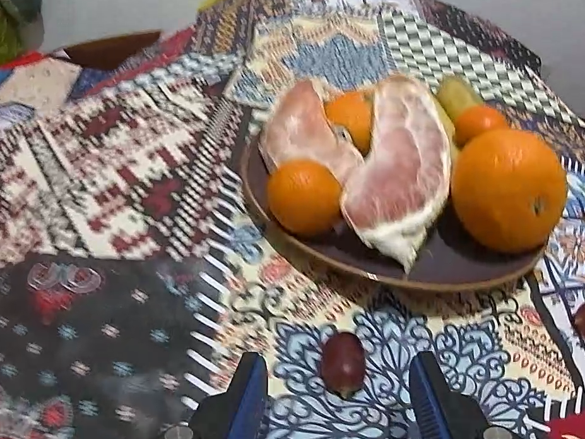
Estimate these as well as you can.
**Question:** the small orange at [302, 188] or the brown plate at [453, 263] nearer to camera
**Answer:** small orange

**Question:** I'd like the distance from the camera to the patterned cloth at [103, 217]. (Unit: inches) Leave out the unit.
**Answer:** 7.0

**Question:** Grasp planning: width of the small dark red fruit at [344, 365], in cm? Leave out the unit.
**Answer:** 1.8

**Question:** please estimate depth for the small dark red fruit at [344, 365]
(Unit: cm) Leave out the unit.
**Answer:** 15.0

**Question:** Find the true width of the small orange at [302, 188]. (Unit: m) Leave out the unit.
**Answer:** 0.032

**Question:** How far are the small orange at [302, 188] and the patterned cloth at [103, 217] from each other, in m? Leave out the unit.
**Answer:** 0.110

